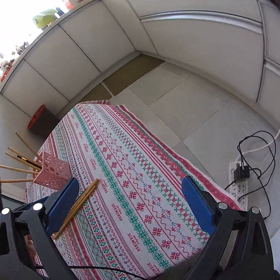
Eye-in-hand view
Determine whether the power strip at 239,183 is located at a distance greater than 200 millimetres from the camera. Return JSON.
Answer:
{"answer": true}
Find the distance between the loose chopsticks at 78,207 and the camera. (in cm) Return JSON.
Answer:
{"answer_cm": 26.7}
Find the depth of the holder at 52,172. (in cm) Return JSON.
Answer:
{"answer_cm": 27.4}
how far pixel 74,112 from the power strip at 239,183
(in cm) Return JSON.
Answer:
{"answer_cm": 68.6}
